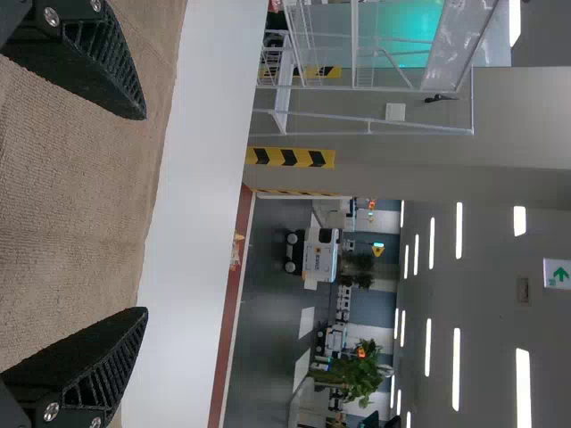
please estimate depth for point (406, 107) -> 2.25m.
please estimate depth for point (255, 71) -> 0.65m.
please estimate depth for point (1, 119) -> 0.20m.
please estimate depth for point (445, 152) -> 2.13m.
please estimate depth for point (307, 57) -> 2.17m.
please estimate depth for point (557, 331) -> 2.97m.
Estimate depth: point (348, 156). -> 2.26m.
